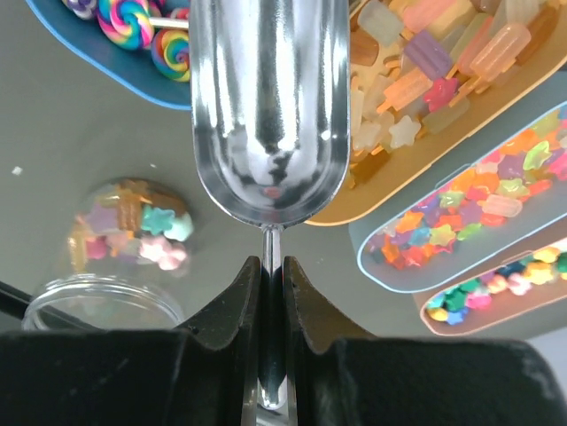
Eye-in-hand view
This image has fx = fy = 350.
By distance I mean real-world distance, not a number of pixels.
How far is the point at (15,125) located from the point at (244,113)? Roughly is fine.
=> 0.18m
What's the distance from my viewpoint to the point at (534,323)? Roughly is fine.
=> 0.46m
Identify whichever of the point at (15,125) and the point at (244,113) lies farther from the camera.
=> the point at (15,125)
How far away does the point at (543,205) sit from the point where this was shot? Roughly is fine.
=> 0.26m
